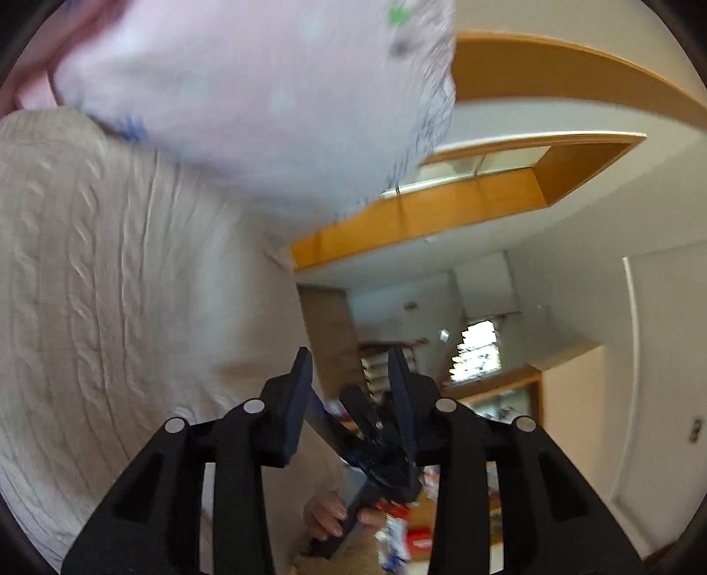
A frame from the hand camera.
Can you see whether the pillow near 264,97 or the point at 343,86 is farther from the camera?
The point at 343,86.

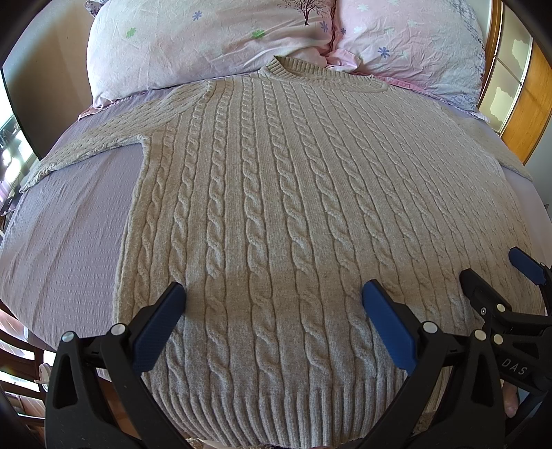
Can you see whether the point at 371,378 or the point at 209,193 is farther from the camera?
The point at 209,193.

